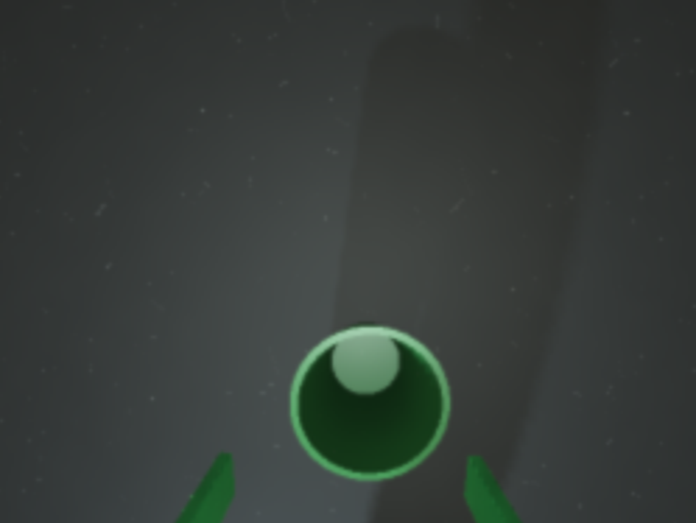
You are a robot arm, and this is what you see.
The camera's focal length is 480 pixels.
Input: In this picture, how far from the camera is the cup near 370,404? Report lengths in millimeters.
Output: Depth: 274 mm.
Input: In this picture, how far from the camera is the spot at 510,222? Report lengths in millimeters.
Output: Depth: 296 mm.
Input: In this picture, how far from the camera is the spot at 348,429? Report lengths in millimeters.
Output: Depth: 235 mm.
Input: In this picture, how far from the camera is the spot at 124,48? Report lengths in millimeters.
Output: Depth: 303 mm.
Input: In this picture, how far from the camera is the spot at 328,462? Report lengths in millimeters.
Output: Depth: 194 mm.
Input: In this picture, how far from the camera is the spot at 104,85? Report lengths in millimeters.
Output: Depth: 302 mm.
